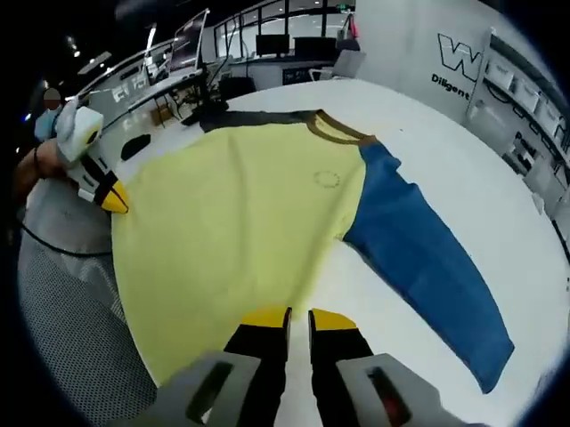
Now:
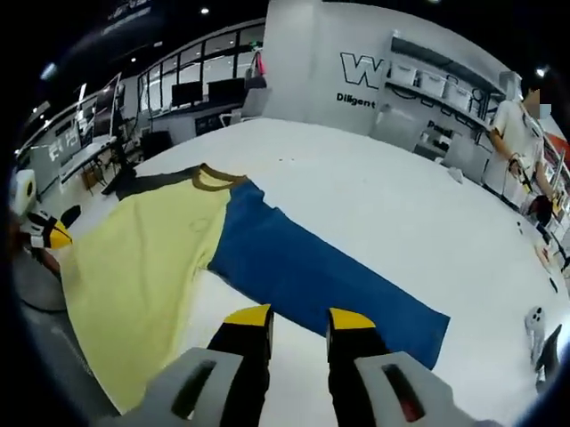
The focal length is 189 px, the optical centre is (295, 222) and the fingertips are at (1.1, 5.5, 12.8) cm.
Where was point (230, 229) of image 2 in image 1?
[368, 197]
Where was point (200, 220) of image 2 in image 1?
[325, 172]
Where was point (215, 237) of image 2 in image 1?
[354, 201]
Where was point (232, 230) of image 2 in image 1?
[370, 198]
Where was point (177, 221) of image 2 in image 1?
[296, 168]
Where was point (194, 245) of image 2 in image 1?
[325, 205]
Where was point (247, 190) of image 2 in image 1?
[381, 154]
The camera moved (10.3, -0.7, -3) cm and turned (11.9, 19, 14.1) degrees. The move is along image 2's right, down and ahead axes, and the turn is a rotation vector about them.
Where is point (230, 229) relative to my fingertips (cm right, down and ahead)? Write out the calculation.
Match in image 1: (368, 197)
Lens distortion: too large to triangulate
Estimated depth: about 26.1 cm
Right of the camera: about -9.5 cm
Down from the camera: about 1.0 cm
From the fingertips = (right, down, depth) - fingertips = (-9.5, 1.0, 26.1) - (1.1, 5.5, 12.8) = (-10.6, -4.5, 13.3) cm
Between the fingers? no
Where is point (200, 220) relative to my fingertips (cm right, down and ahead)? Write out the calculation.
Match in image 1: (325, 172)
Lens distortion: too large to triangulate
Estimated depth: about 27.4 cm
Right of the camera: about -15.2 cm
Down from the camera: about -0.4 cm
From the fingertips = (right, down, depth) - fingertips = (-15.2, -0.4, 27.4) - (1.1, 5.5, 12.8) = (-16.3, -5.9, 14.6) cm
Between the fingers? no
